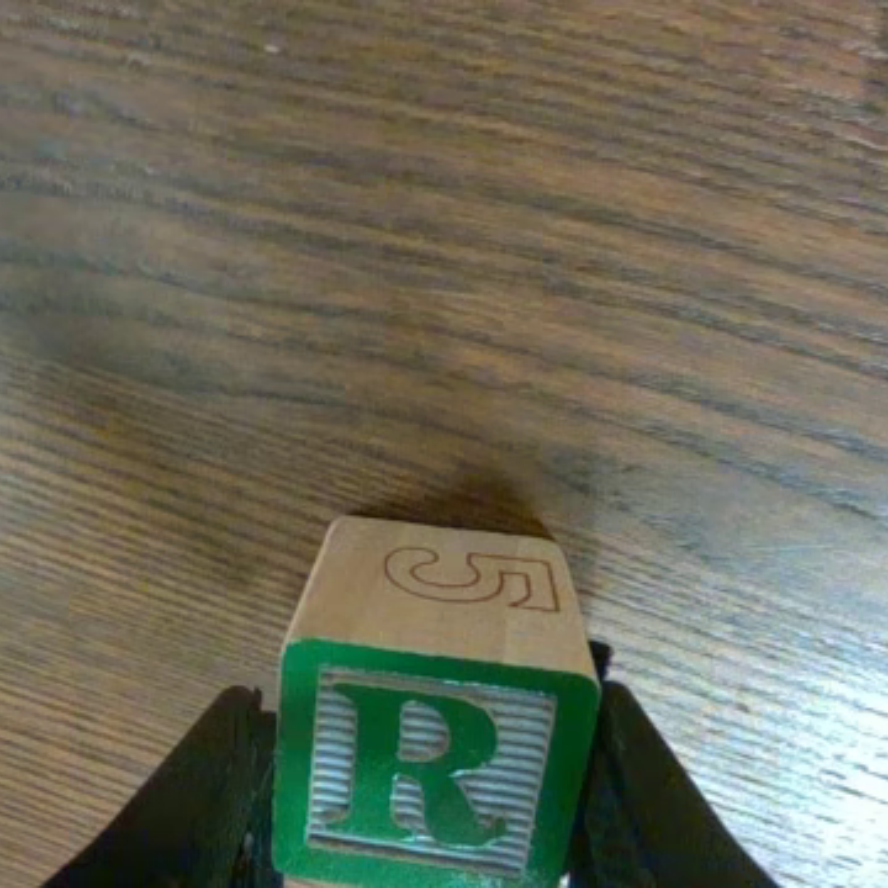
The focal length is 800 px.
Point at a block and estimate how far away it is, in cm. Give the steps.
Position in the image: (437, 691)
Edges: (280, 692), (593, 728)
Span in pixels = sqrt((593 - 280)^2 + (728 - 692)^2) = 315 px
Real span: about 3.1 cm
Depth = focal length * real span / span in pixels = 800 * 3.1 / 315 = 7.9 cm
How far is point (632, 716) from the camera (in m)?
0.079
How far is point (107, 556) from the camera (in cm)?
11.3
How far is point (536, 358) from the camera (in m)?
0.096
